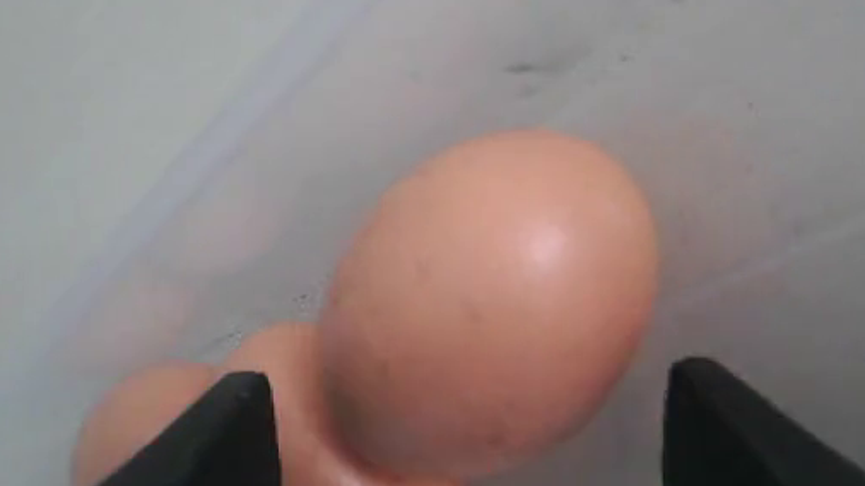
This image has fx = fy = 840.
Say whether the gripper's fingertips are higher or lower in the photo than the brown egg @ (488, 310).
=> lower
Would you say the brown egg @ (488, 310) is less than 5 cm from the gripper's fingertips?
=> yes
